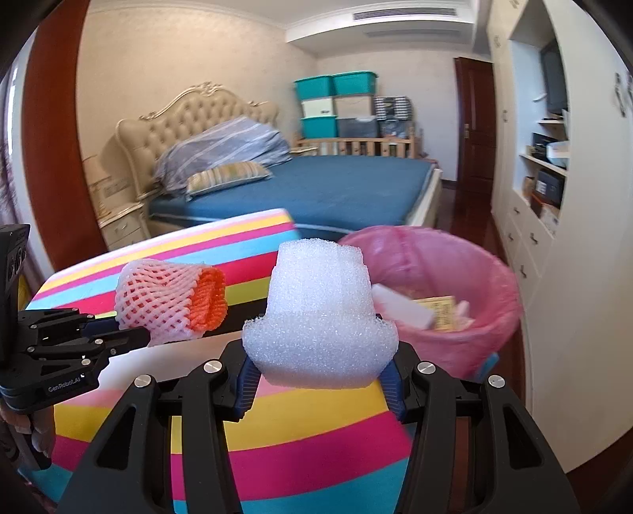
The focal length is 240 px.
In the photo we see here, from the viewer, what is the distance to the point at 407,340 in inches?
7.13

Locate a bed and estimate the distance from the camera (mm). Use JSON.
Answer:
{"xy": [336, 185], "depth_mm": 1193}

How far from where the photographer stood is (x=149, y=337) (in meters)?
0.156

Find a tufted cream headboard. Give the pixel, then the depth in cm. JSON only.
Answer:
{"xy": [197, 110], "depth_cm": 184.7}

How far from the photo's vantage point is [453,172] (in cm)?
331.4

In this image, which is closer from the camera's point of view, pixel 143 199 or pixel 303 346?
pixel 303 346

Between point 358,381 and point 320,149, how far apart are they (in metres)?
3.705

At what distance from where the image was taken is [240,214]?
3.614 feet

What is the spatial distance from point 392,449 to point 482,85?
4.047m

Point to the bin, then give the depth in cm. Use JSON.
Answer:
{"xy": [494, 316], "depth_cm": 18.8}

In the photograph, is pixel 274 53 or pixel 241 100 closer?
pixel 241 100

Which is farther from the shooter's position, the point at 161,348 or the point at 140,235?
the point at 140,235

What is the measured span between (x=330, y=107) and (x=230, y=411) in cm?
366.7

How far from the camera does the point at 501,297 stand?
0.665ft

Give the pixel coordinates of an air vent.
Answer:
[403,13]

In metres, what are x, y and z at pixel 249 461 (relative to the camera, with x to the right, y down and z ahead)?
(-0.051, 0.145, 0.126)

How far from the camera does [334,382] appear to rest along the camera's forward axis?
90 mm

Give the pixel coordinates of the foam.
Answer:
(320,312)

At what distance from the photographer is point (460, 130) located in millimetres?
2856

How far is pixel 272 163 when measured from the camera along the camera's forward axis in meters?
2.075

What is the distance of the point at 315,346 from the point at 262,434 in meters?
0.125

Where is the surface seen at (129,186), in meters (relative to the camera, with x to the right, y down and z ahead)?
(-1.653, -0.651, 1.567)
